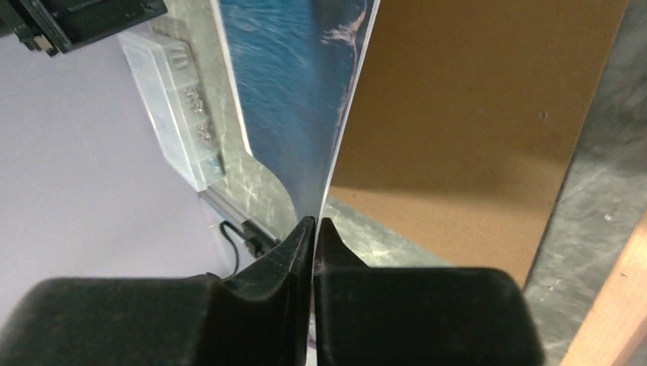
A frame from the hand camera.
Query: How far off is the surface at (134, 42) from whoever took this picture?
Result: 15.5 in
Query: Tell me the distance from the viewpoint to the surface at (208, 162).
Result: 18.3 in
Query: camera to the surface at (434, 203) distance pls
Result: 8.0 in
Query: Depth reading at the surface at (89, 154)?
Result: 19.6 in
Query: What's the z-distance of the surface at (503, 187) from the camera?
Result: 6.5 in
Query: Compared with the surface at (241, 284), is the surface at (104, 220) closer to the camera?
Result: No
Query: How far is the surface at (434, 203) to the surface at (208, 162)?
Result: 13.9 in
